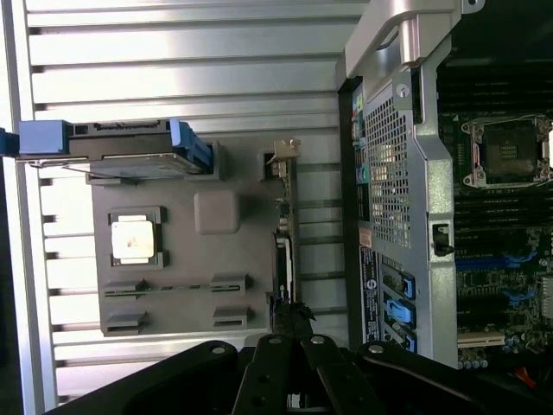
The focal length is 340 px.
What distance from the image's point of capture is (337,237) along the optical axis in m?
0.376

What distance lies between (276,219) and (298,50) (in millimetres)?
184

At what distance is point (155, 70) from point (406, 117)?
0.895ft

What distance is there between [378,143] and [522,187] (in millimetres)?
194

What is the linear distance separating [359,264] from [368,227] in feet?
0.173

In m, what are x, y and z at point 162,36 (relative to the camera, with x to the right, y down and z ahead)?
(-0.123, -0.189, 0.365)

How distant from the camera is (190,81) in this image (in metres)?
0.366

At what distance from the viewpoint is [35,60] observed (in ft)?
1.196

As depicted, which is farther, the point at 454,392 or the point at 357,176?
the point at 357,176

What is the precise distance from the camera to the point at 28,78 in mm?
364

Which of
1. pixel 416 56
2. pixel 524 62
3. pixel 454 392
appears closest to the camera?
pixel 454 392

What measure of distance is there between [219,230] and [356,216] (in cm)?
17.9

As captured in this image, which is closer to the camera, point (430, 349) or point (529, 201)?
point (430, 349)

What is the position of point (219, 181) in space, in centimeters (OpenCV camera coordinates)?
(-6.0, -3.1, 36.3)

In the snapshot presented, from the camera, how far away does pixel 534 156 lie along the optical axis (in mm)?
357

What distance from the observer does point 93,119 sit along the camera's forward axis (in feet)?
1.202

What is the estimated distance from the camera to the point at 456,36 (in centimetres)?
28.0

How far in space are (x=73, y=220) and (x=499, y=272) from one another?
1.527 feet

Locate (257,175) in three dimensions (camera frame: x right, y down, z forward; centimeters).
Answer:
(-1.9, -3.9, 36.6)

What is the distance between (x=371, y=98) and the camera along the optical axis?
296mm

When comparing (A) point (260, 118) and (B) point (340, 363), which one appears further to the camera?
(A) point (260, 118)

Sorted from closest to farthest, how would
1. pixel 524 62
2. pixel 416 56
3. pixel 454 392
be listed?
pixel 454 392
pixel 416 56
pixel 524 62

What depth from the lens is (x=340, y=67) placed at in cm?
33.7
